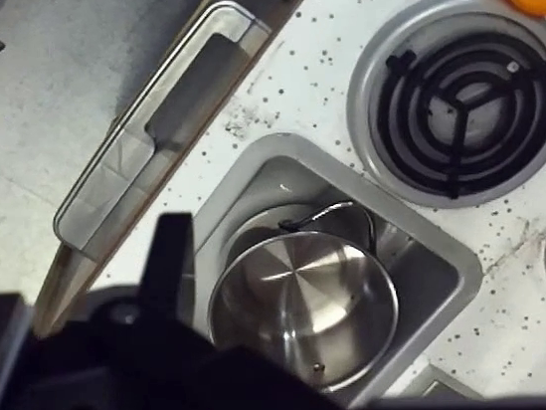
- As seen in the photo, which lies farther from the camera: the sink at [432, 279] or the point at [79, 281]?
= point at [79, 281]
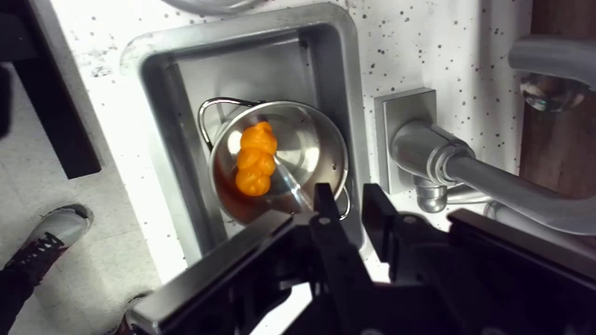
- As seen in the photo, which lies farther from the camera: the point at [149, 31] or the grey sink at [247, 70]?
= grey sink at [247, 70]
